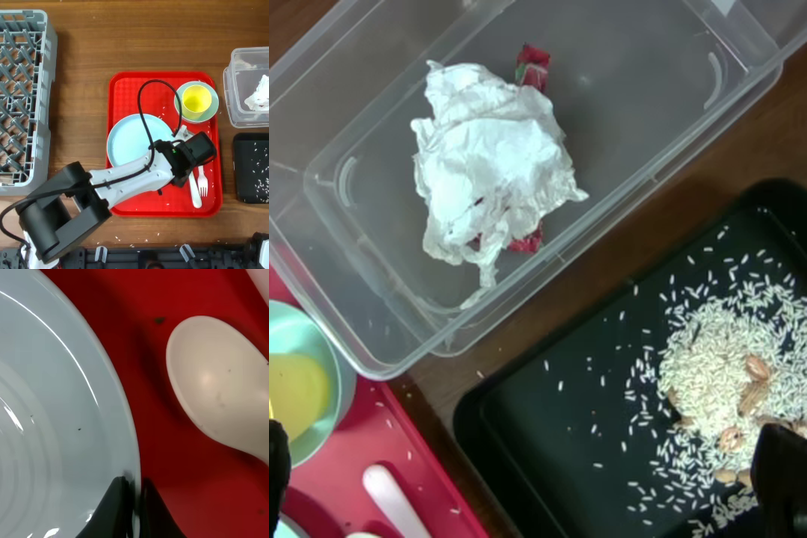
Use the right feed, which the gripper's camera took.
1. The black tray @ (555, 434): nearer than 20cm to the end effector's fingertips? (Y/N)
N
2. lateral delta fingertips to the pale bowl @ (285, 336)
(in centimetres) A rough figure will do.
18cm left
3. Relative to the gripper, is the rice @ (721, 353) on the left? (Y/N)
N
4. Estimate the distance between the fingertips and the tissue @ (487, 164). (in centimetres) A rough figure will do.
24cm
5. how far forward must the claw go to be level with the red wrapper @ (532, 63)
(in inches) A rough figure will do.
11in
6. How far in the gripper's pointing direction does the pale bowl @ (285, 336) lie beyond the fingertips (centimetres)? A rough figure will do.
24cm
